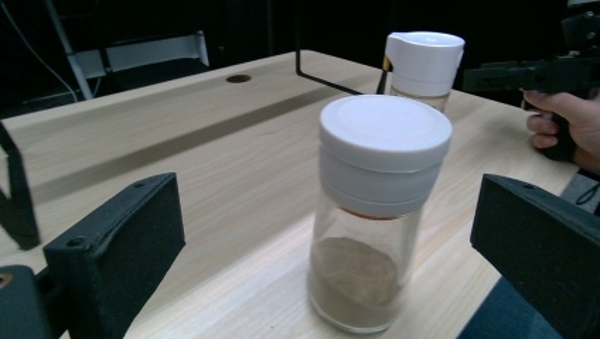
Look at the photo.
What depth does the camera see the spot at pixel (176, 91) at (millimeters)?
~585 mm.

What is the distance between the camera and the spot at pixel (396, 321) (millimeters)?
~226 mm.

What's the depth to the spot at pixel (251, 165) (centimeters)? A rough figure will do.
~38 cm.

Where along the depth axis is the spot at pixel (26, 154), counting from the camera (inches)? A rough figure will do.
~16 in.

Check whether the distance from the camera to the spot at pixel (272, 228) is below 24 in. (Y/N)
Y.

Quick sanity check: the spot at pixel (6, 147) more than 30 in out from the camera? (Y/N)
N.

